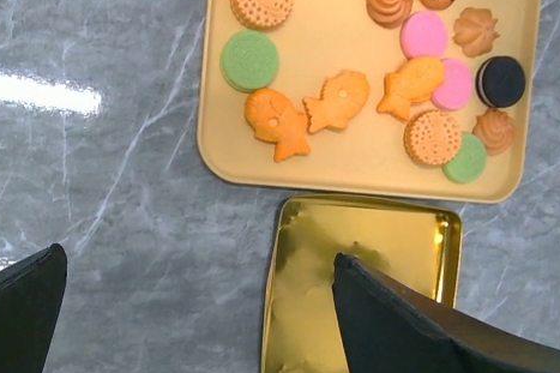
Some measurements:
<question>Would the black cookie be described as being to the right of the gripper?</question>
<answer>yes</answer>
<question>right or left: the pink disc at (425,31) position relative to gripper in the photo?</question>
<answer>right</answer>
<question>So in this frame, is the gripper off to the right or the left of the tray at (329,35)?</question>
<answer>left</answer>
